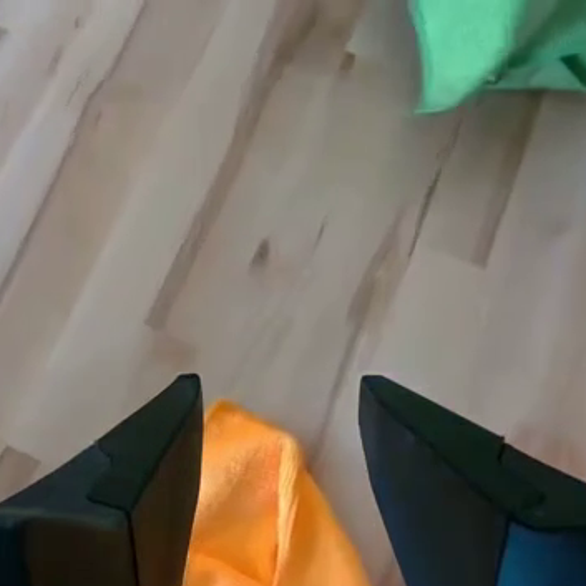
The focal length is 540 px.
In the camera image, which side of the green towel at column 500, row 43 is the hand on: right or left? Left.
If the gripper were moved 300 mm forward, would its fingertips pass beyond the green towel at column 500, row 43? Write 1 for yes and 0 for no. 1
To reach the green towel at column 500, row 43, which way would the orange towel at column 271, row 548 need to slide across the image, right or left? Right.
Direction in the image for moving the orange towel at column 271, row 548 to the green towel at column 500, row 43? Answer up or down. Up.
